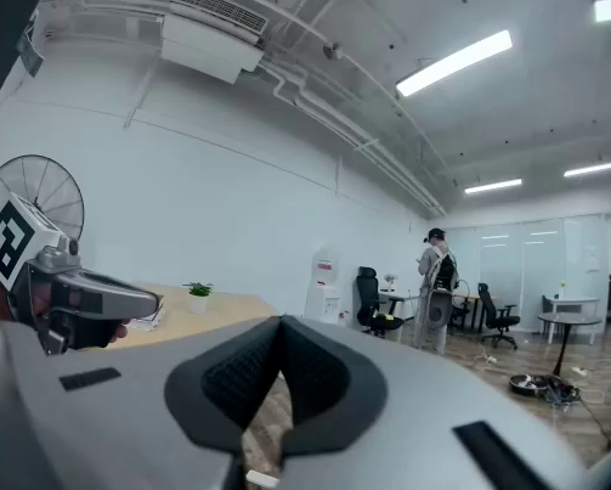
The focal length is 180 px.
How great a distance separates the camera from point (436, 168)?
12.400ft

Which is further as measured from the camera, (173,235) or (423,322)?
(423,322)

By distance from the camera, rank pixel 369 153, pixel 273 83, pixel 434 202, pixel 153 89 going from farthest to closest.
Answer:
1. pixel 434 202
2. pixel 369 153
3. pixel 273 83
4. pixel 153 89

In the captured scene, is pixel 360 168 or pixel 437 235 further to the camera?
pixel 360 168

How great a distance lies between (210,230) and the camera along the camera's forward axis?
1600 millimetres

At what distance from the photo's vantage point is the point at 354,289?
2.828m

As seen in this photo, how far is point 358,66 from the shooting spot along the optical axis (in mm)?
1335

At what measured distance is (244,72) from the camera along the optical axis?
1.402 m

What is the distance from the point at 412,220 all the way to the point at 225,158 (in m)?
4.325

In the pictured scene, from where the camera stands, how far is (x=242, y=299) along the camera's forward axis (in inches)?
52.65

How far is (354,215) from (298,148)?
1.331 metres

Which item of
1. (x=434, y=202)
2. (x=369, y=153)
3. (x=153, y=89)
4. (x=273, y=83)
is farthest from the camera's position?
(x=434, y=202)

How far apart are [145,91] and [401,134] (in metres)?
4.278

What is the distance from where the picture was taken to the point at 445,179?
3996 millimetres

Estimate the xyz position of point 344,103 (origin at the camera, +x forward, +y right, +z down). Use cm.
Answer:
(242.6, 68.2, -219.9)

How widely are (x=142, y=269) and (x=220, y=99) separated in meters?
2.030

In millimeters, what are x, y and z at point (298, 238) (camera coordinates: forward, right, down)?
(2213, -86, -72)

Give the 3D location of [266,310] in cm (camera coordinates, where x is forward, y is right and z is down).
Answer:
(117.5, -25.0, 44.0)

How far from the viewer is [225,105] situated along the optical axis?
164.2 centimetres

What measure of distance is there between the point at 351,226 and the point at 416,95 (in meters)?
2.394

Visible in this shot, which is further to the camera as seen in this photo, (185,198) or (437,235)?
(437,235)

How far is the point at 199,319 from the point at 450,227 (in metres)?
5.736

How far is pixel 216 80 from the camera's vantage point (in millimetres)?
1552
